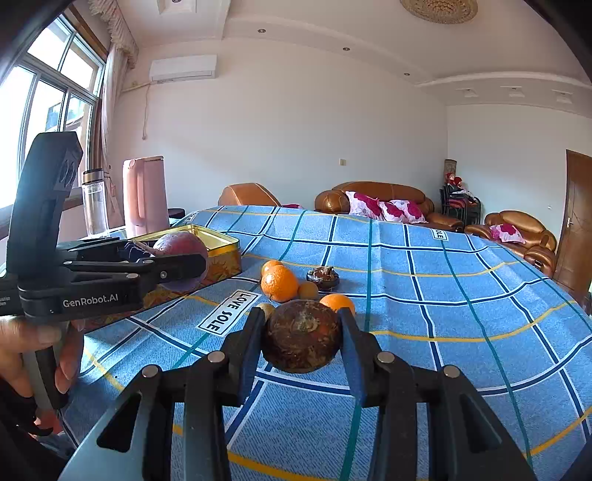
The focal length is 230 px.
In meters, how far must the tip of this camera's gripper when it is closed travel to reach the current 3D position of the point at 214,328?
0.14

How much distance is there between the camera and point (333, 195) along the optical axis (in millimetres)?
2651

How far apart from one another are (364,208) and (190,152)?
6.762 feet

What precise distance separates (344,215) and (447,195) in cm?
381.4

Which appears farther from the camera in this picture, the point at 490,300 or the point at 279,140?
the point at 279,140

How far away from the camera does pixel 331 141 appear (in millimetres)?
2707

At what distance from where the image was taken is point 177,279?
0.462 feet

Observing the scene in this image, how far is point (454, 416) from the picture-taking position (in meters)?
0.04

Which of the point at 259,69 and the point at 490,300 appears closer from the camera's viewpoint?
the point at 490,300

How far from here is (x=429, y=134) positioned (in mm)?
3204

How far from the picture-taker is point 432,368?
0.16 m

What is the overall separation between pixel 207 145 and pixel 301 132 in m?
1.15

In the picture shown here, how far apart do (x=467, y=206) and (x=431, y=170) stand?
3.304 ft

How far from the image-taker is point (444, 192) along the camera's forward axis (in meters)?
3.28

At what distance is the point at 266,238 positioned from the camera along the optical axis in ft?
1.53

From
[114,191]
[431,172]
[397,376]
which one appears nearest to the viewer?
[397,376]

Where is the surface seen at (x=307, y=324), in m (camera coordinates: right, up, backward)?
(0.004, -0.033, -0.102)

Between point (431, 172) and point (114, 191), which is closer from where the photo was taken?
point (114, 191)

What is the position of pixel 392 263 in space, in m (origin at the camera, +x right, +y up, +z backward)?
(0.164, -0.016, -0.377)

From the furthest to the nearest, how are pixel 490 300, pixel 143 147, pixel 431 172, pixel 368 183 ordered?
pixel 431 172 → pixel 368 183 → pixel 143 147 → pixel 490 300

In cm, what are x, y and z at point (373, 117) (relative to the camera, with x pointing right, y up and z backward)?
(110.8, 201.5, -277.9)

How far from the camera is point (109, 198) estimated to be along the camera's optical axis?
1.69 meters

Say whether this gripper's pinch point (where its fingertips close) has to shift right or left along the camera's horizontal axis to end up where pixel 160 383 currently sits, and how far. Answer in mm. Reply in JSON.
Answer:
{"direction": "left", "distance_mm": 48}

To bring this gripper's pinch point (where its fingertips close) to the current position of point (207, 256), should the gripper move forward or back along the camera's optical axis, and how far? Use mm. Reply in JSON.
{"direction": "forward", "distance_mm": 44}

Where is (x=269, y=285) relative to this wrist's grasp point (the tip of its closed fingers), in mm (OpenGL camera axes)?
(-35, 0, -137)

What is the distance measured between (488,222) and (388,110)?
234.6cm

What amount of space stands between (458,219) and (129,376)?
12.683ft
